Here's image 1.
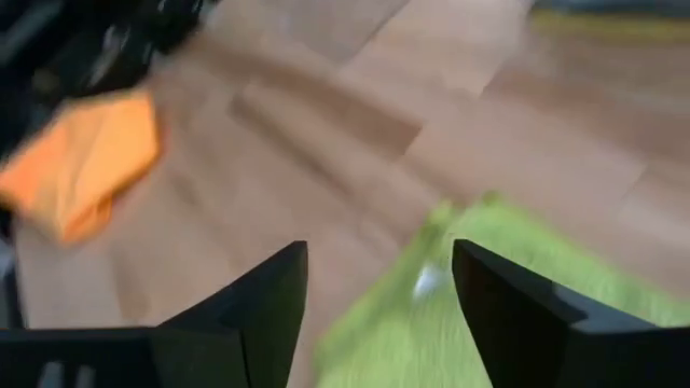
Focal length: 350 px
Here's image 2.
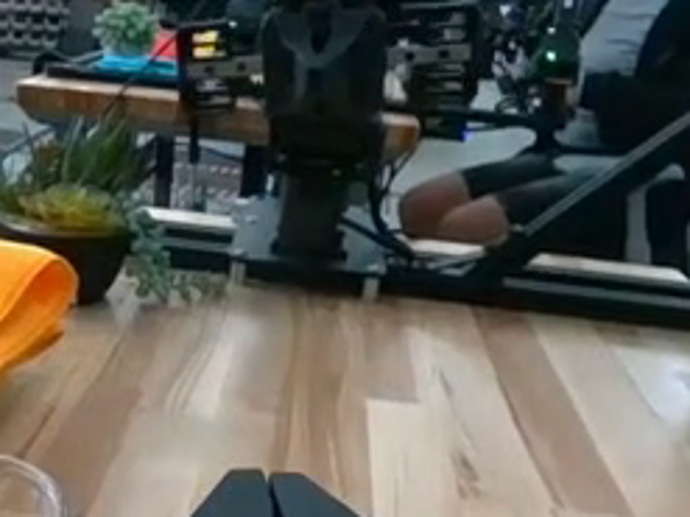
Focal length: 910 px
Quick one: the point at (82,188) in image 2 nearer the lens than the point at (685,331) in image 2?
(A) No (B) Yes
(B) Yes
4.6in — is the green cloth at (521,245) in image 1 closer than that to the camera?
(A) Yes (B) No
(B) No
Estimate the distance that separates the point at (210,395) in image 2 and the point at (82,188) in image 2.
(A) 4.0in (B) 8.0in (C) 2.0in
(B) 8.0in
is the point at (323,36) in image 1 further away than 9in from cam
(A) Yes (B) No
(A) Yes
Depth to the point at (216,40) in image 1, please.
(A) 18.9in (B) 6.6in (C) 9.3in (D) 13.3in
(A) 18.9in
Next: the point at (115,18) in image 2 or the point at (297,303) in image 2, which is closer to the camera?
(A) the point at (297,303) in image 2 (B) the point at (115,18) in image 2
(A) the point at (297,303) in image 2
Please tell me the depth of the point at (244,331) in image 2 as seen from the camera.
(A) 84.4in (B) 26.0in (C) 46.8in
(B) 26.0in
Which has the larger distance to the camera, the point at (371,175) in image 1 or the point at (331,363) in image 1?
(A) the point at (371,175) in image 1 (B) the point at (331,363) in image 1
(A) the point at (371,175) in image 1
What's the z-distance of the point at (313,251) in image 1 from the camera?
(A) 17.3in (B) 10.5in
(B) 10.5in
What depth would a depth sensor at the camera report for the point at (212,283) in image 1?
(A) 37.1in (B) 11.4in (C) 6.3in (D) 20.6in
(B) 11.4in
